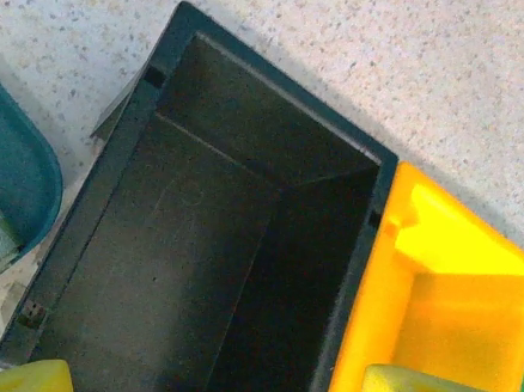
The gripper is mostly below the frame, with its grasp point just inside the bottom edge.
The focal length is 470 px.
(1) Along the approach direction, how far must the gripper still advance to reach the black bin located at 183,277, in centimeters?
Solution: Around 13.3 cm forward.
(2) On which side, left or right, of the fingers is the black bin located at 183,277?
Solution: That's left.
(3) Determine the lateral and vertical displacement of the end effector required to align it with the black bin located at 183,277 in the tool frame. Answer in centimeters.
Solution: The gripper should go 1.6 cm left and 6.5 cm down.
